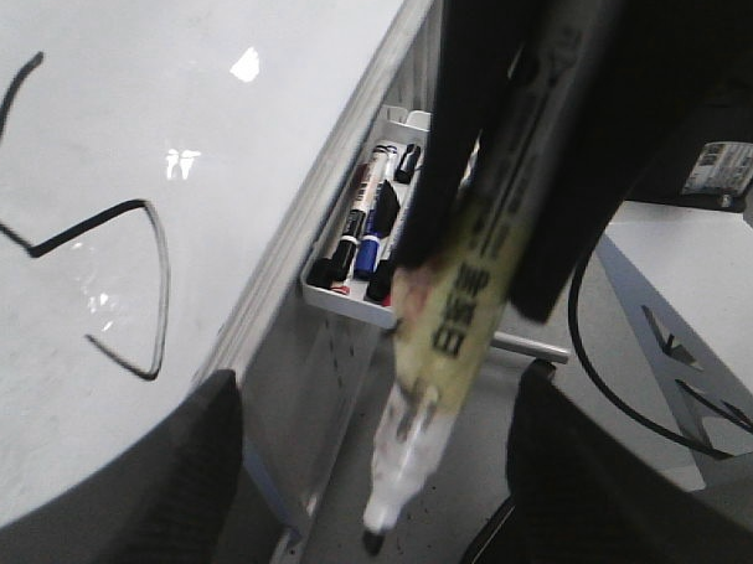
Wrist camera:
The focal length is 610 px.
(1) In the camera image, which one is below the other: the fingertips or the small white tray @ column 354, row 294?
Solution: the fingertips
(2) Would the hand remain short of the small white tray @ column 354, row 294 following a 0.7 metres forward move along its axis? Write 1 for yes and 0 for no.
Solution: 0
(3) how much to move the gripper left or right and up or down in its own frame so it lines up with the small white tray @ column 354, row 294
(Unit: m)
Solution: left: 0.014 metres, down: 0.135 metres
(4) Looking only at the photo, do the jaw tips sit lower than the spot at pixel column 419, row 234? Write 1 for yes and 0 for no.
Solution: 1
